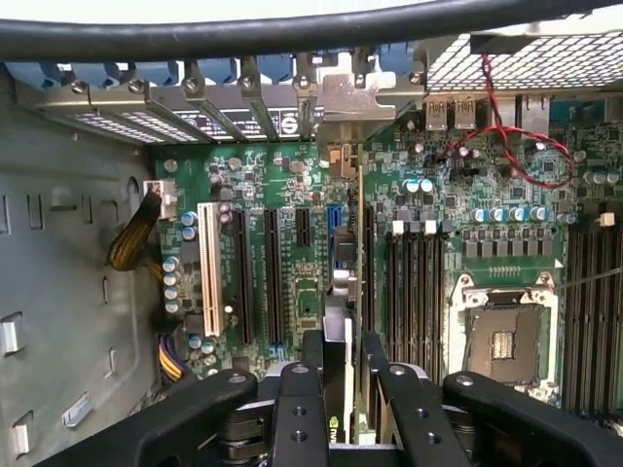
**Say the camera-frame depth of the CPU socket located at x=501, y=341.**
26.3 cm.

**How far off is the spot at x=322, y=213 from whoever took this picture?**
25.3 cm.

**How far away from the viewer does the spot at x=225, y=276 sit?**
25.5 cm.

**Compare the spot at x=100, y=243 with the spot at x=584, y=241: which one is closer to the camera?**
The spot at x=100, y=243.

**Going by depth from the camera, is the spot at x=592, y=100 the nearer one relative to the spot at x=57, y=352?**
No.

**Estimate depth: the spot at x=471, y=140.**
24.8 cm.

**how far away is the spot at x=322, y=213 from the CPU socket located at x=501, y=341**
15.2 cm.

